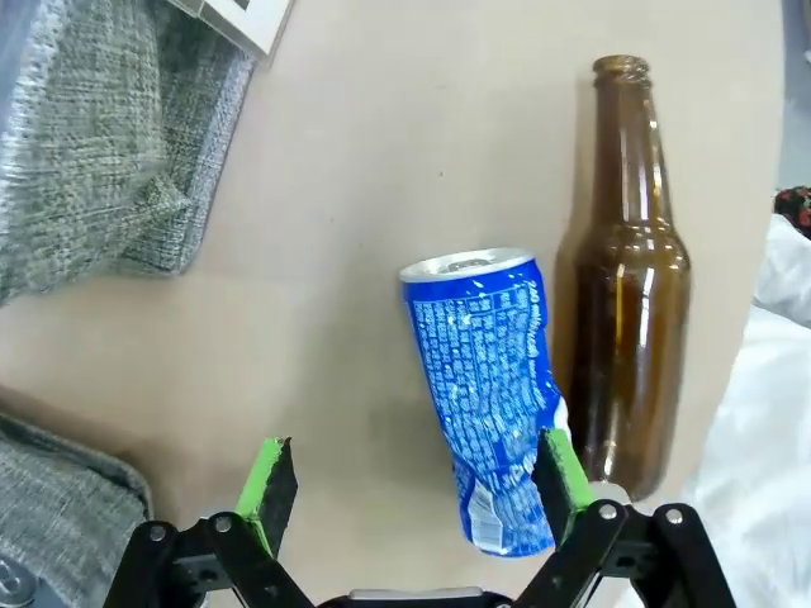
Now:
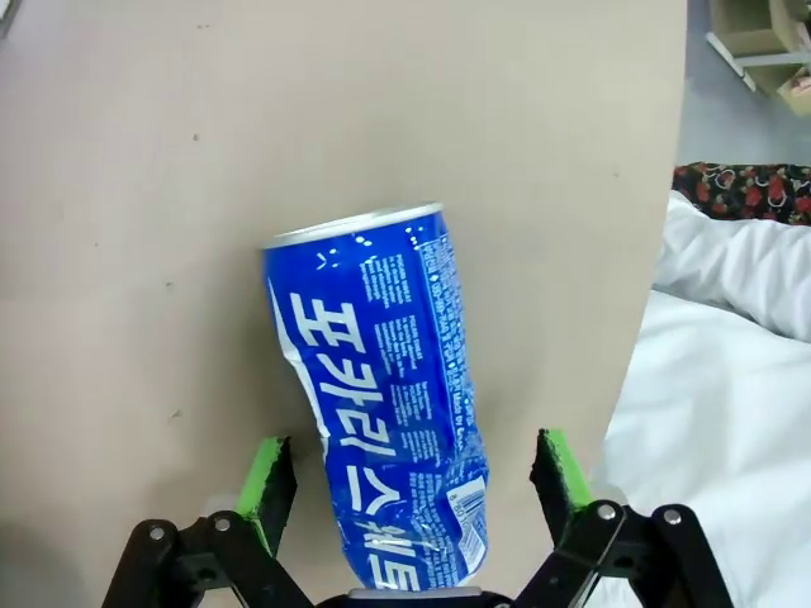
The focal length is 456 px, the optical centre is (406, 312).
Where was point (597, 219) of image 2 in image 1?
[710, 248]
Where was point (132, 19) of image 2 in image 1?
[377, 74]
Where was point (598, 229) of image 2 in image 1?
[710, 257]
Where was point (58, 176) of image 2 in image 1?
[322, 190]
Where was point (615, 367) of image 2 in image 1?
[717, 370]
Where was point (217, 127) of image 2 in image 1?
[448, 166]
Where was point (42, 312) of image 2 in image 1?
[299, 291]
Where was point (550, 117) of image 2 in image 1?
[678, 167]
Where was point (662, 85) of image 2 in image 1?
[762, 137]
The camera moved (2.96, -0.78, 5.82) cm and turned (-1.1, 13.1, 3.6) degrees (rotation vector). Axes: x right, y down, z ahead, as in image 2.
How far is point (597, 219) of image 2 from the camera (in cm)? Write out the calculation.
Same point in image 1: (710, 248)
Lens distortion: too large to triangulate
Estimated depth ≈ 18.8 cm
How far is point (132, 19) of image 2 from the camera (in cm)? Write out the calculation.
Same point in image 1: (377, 74)
Lens distortion: too large to triangulate
Estimated depth ≈ 10.3 cm
